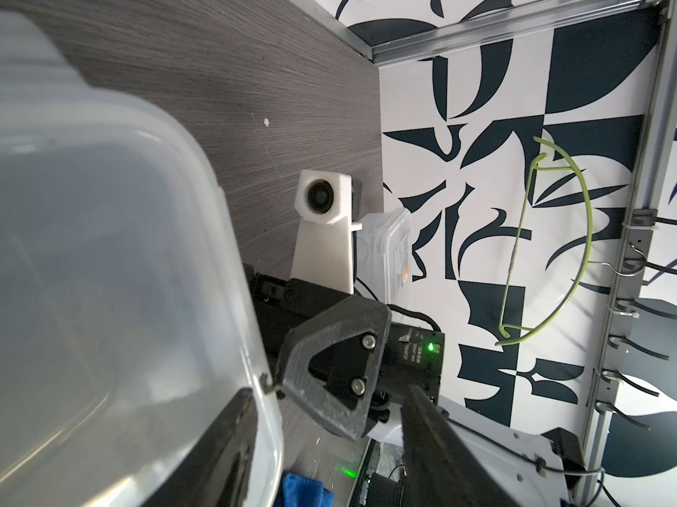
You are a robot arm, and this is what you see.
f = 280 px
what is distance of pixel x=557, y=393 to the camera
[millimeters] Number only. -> 697
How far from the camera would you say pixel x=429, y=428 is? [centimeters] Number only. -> 7.7
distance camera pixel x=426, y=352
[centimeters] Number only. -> 21.8
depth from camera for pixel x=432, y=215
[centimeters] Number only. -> 66.2
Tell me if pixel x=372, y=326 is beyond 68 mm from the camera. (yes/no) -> yes
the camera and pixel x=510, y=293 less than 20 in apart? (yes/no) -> no
